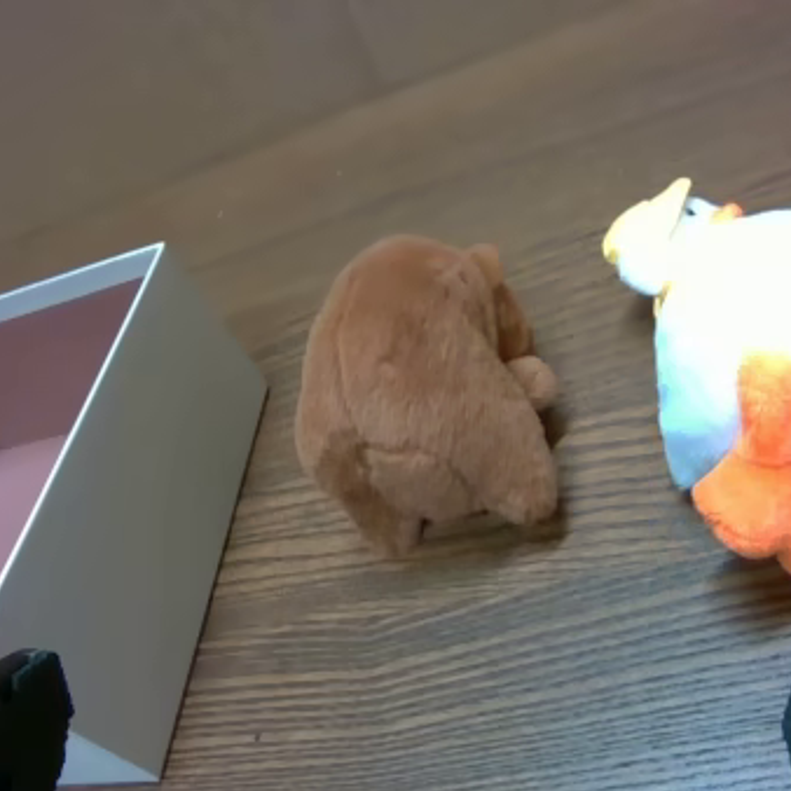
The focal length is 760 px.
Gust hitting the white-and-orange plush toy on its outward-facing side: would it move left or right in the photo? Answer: left
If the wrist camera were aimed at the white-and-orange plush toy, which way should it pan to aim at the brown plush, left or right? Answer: left
